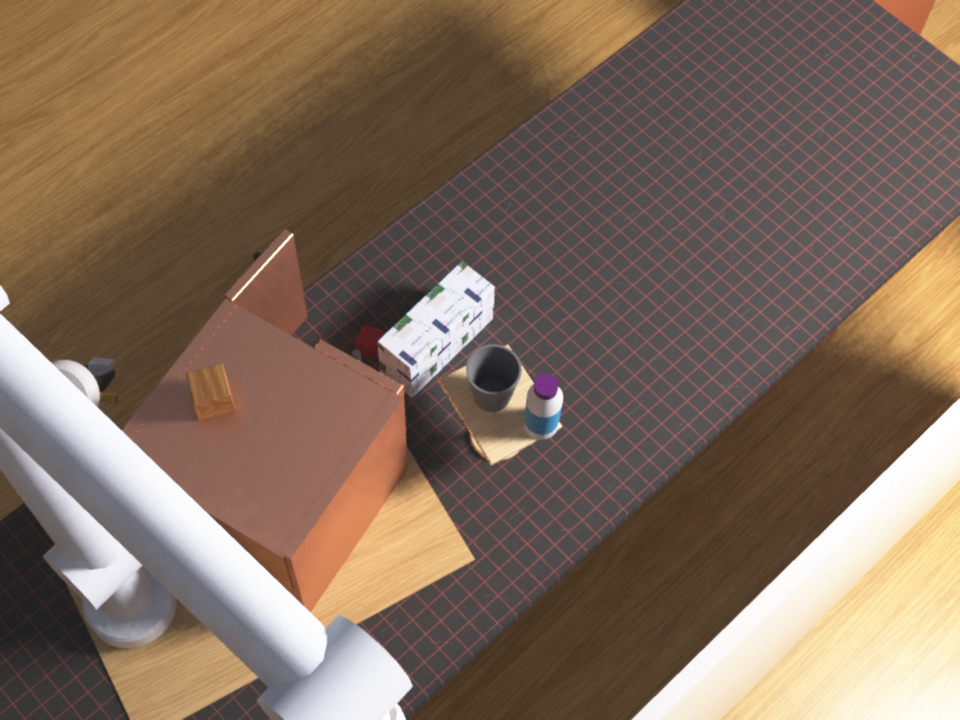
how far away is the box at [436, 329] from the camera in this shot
I'd estimate 1.97m.
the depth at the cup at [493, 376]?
The camera is 1.91m from the cup at [493, 376].
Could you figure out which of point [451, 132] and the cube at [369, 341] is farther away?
I think point [451, 132].
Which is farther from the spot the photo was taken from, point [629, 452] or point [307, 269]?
That's point [307, 269].
